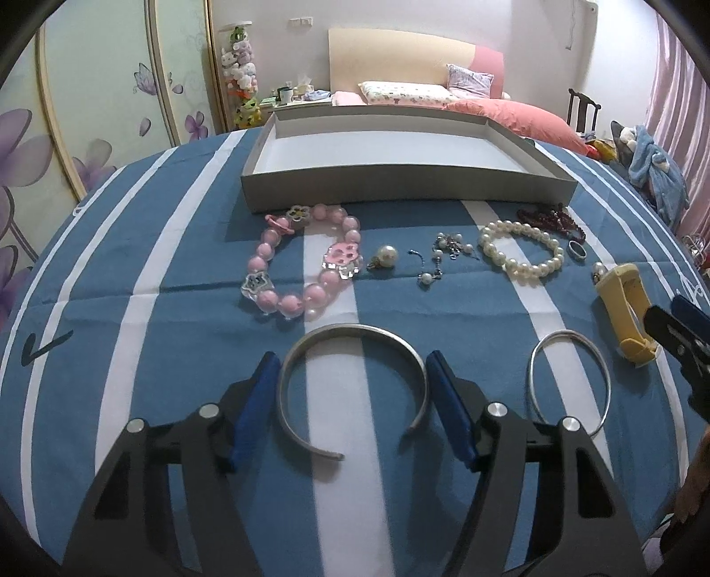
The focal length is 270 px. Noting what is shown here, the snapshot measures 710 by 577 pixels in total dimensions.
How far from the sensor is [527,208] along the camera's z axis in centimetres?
21.7

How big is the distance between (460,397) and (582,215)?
29.5 centimetres

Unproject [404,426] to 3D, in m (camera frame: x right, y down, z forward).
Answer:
(0.022, 0.059, 0.107)

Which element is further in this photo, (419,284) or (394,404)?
(419,284)

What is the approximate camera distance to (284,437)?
0.103m

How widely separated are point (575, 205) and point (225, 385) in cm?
38.2

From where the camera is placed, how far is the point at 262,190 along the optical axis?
18.4 centimetres

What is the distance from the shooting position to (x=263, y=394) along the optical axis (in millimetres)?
93

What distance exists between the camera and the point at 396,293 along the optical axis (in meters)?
0.153

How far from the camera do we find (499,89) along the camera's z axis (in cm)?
163.1

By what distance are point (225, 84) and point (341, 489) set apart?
2.302 meters

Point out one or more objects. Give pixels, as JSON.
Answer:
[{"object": "silver cuff bangle", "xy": [353, 382]}]

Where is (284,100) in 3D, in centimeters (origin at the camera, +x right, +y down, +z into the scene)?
(-49.7, -133.7, 153.6)

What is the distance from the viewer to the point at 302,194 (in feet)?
0.637

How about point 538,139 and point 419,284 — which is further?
point 538,139

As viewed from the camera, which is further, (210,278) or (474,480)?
(210,278)

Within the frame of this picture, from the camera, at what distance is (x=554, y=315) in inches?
5.56

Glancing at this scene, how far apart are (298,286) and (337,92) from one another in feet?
6.908
